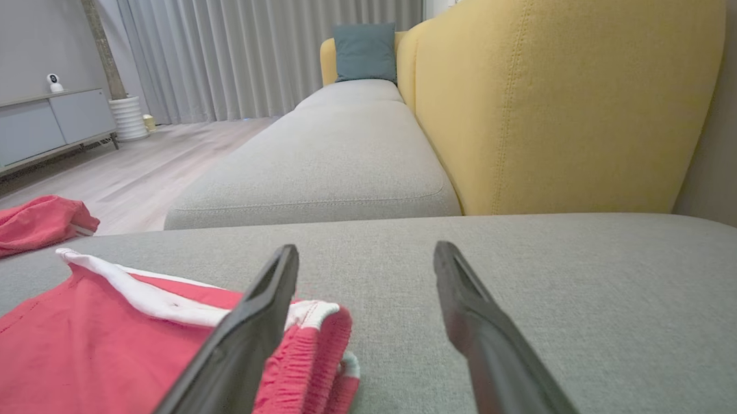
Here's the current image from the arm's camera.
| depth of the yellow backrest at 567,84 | 17.6 in. |
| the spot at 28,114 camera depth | 79.9 in. |
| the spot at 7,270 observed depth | 14.1 in. |
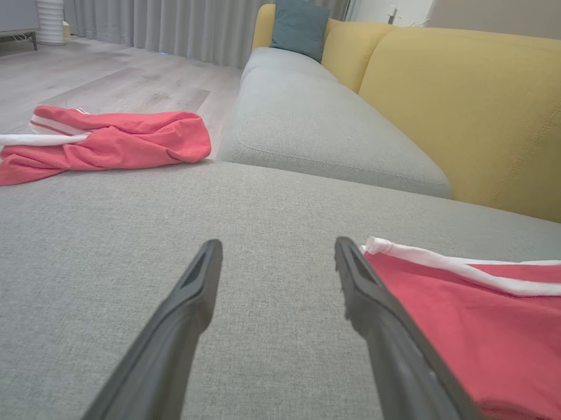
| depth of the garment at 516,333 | 9.1 in. |
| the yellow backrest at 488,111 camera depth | 26.5 in. |
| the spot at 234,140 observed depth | 24.9 in. |
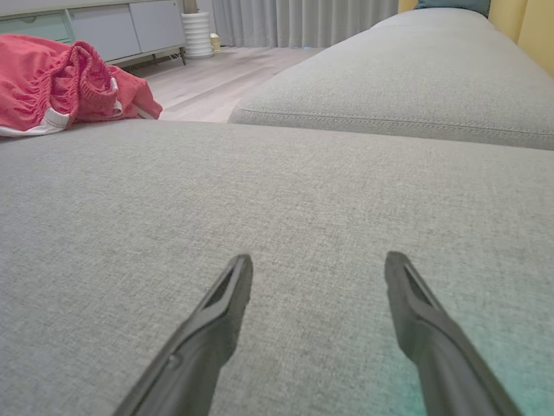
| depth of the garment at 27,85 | 15.3 in. |
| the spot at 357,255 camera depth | 5.4 in. |
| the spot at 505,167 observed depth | 8.0 in. |
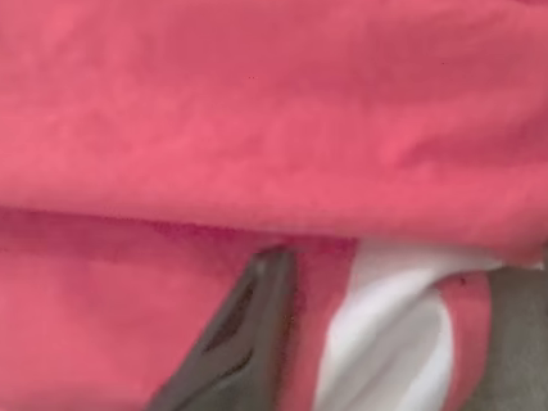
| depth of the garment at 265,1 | 3.9 in. |
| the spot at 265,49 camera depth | 4.0 in. |
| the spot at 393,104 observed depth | 3.8 in. |
